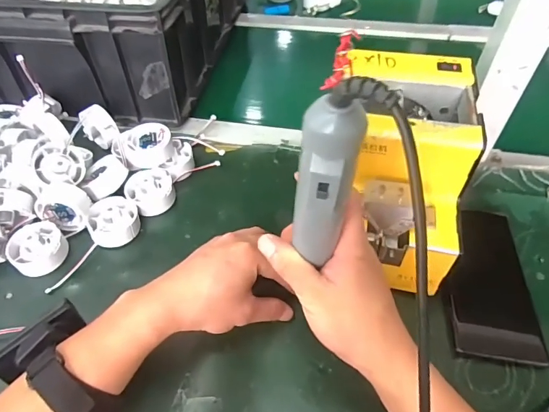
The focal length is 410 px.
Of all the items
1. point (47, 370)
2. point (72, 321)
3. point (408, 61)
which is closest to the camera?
point (47, 370)

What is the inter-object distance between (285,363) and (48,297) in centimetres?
24.2

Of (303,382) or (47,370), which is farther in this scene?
(303,382)

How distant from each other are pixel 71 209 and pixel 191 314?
0.693 ft

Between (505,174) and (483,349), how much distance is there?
0.726ft

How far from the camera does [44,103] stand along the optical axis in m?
0.519

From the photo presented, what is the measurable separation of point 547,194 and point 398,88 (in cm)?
23.0

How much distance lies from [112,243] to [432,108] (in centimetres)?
34.9

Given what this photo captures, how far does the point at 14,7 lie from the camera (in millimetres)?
454

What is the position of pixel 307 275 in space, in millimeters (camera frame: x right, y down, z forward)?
(22, 49, 291)

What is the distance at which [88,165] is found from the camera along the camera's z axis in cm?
48.1

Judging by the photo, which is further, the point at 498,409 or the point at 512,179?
the point at 512,179

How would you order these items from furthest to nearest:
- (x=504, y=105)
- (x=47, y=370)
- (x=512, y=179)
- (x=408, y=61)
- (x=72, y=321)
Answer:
(x=512, y=179), (x=504, y=105), (x=408, y=61), (x=72, y=321), (x=47, y=370)

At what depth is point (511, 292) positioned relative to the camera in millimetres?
418

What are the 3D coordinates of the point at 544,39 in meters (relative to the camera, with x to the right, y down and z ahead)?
(0.243, -0.152, 0.382)

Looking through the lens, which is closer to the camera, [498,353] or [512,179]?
[498,353]

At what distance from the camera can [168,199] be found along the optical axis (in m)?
0.460

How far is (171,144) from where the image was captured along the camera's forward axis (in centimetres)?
49.0

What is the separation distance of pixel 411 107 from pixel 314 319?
0.243 metres

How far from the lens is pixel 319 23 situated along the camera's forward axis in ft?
2.554

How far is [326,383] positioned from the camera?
0.347 meters

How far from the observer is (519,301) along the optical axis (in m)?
0.403

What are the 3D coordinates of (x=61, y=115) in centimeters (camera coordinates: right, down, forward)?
(-30.0, -12.8, 54.8)
